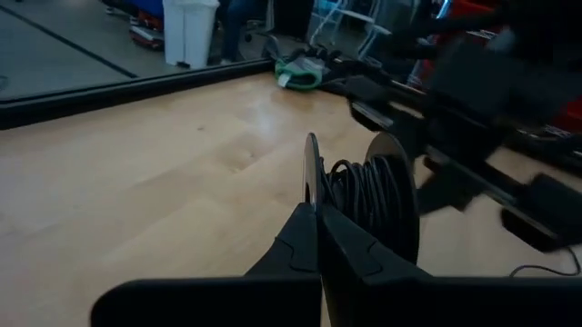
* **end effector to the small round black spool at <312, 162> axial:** 2 cm.
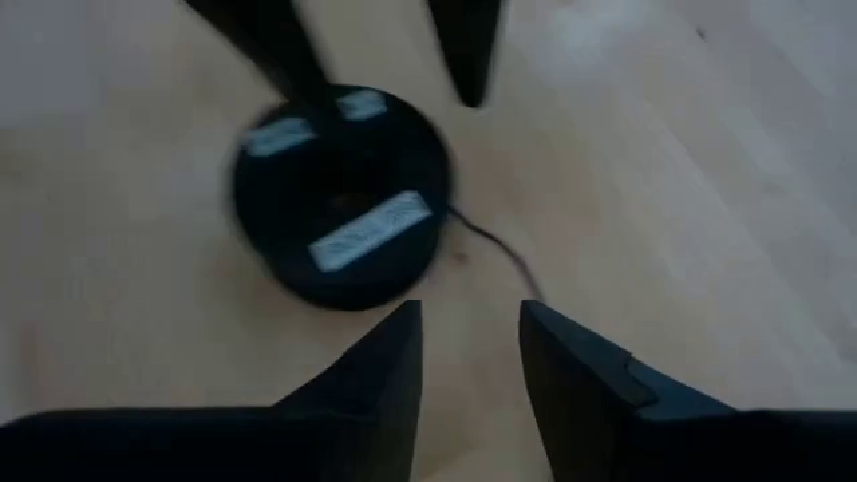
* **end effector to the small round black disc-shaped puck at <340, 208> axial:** 4 cm.
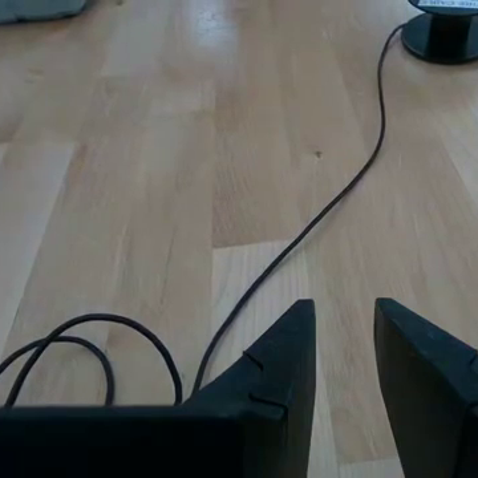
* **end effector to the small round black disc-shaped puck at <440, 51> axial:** 24 cm.
